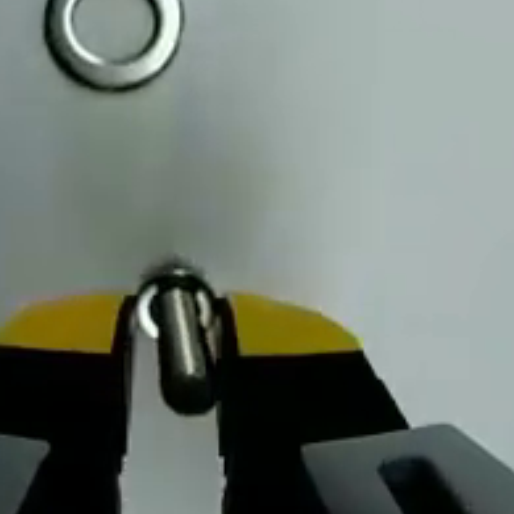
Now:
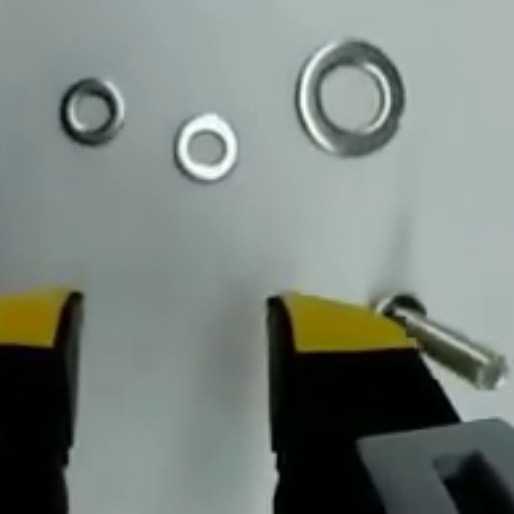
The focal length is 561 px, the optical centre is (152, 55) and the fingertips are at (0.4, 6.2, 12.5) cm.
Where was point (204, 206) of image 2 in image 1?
out of view
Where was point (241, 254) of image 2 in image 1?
out of view
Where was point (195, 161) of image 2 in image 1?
out of view
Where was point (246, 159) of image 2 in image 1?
out of view
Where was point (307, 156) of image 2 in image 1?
[58, 87]
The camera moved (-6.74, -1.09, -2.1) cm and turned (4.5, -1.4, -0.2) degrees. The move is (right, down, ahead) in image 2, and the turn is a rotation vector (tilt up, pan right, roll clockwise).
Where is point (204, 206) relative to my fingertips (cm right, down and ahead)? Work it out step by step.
Same point in image 1: out of view, so can't triangulate
Depth by eye ≈ 16.0 cm
Right of the camera ≈ 1.5 cm
Down from the camera ≈ 4.5 cm
From the fingertips = (right, down, depth) − fingertips = (1.5, 4.5, 16.0) − (0.4, 6.2, 12.5) = (1.1, -1.7, 3.5) cm
Between the fingers? no
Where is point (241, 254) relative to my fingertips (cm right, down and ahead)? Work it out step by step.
Same point in image 1: out of view, so can't triangulate
Depth by eye ≈ 15.7 cm
Right of the camera ≈ 2.6 cm
Down from the camera ≈ 5.9 cm
From the fingertips = (right, down, depth) − fingertips = (2.6, 5.9, 15.7) − (0.4, 6.2, 12.5) = (2.2, -0.3, 3.2) cm
Between the fingers? no
